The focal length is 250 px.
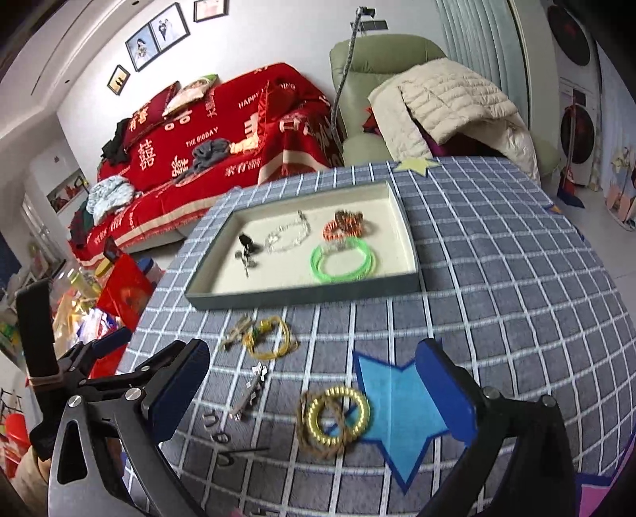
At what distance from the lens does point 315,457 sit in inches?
6.28

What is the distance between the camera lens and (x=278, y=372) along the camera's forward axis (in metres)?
0.23

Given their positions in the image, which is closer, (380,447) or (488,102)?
(380,447)

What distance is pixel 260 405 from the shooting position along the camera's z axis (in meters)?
0.21

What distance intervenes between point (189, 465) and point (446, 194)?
0.52 meters

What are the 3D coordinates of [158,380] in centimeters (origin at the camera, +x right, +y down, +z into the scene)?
(-5.8, 4.1, 7.2)

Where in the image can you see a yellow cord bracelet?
(270, 338)

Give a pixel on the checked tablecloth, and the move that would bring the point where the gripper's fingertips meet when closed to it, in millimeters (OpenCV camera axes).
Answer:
(497, 286), offset (209, -20, 88)

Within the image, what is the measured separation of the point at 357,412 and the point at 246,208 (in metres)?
0.39

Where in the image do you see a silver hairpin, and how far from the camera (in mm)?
(251, 392), 214 mm

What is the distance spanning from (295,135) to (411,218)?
77.4 centimetres

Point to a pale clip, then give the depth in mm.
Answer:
[237,332], 274 mm

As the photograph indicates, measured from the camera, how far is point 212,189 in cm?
115.8

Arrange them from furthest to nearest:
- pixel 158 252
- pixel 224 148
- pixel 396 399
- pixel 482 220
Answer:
pixel 158 252 > pixel 224 148 > pixel 482 220 > pixel 396 399

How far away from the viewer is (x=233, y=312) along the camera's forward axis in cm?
30.3

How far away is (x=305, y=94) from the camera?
4.208ft

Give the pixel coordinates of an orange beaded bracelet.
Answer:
[344, 227]

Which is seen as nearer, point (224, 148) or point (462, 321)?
point (462, 321)

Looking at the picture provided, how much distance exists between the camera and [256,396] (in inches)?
8.41

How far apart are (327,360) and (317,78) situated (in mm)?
1788

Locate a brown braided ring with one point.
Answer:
[334, 416]

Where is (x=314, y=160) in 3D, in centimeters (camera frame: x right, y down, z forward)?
(1.5, -47.1, 96.5)

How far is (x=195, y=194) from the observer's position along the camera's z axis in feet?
3.92
